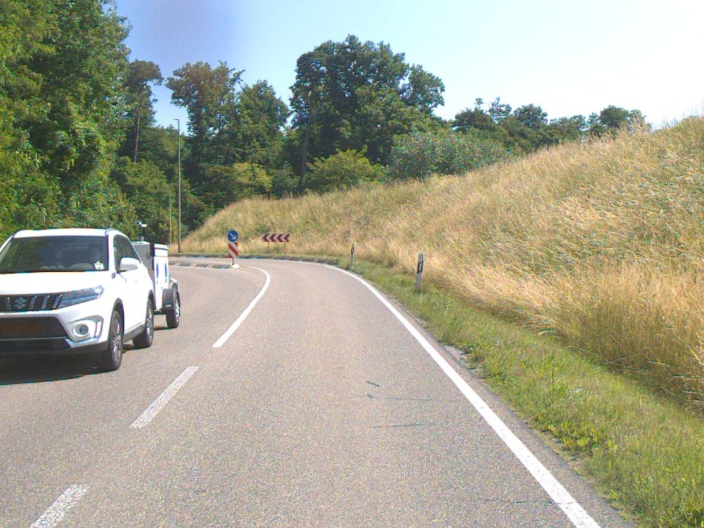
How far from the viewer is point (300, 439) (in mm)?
7638

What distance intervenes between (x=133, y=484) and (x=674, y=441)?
3.57m

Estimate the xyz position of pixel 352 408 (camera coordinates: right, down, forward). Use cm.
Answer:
(0, 120, 897)

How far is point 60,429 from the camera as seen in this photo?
8.19 meters

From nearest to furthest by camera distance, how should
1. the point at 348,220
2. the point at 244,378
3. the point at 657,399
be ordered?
the point at 657,399, the point at 244,378, the point at 348,220

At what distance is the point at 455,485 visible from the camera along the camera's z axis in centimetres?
622

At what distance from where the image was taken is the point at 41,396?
990 centimetres

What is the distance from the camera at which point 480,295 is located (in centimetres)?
2080

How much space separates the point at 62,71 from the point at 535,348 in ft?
74.1

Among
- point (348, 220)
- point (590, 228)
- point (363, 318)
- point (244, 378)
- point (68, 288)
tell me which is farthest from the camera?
point (348, 220)

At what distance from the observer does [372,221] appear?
61954 millimetres

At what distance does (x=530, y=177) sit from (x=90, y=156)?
15687mm

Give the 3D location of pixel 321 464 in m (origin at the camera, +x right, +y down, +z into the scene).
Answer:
(-0.20, 1.28, 6.86)

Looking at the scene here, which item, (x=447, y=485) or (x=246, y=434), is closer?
(x=447, y=485)

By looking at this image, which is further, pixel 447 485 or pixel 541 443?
pixel 541 443

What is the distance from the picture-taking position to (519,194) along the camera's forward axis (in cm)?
3336

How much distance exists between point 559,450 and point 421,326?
9.41m

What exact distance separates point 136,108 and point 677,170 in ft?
106

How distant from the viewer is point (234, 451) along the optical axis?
23.5ft

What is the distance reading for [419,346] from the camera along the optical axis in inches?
542

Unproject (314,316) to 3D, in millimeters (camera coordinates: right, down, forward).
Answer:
(-711, 928, 19167)

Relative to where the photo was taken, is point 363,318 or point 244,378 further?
point 363,318

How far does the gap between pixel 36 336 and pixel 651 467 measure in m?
7.63
